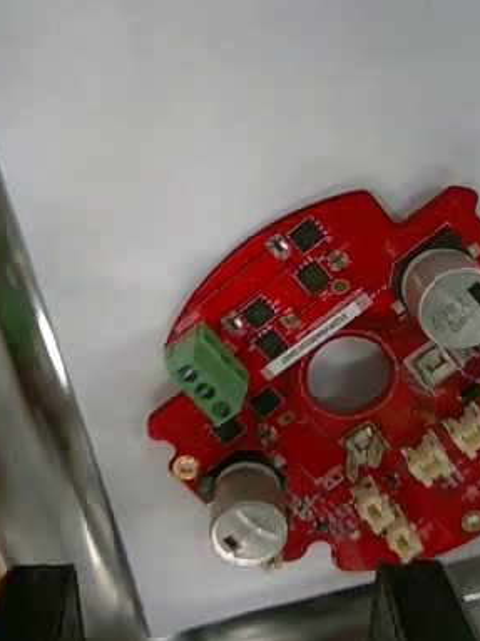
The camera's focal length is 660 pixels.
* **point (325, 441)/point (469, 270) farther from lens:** point (325, 441)
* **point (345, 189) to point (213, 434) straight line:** 0.060 m
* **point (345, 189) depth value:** 0.130 m
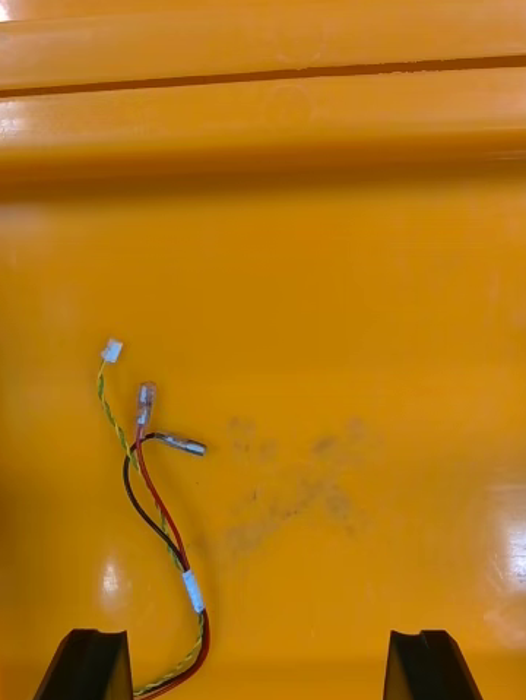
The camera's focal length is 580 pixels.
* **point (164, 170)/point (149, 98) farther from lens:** point (164, 170)
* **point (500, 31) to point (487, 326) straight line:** 0.114 m
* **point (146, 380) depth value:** 0.234 m
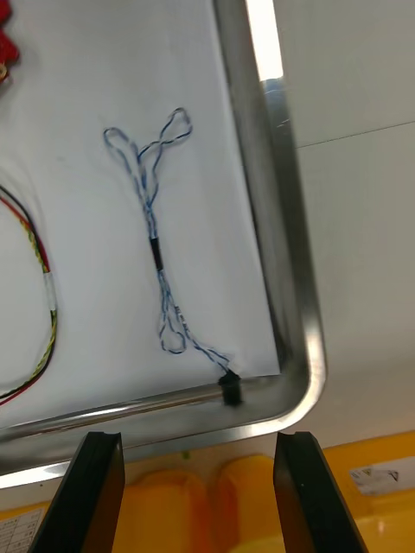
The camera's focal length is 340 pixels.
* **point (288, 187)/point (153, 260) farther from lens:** point (153, 260)
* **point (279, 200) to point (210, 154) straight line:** 0.049 m
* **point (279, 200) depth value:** 0.171 m
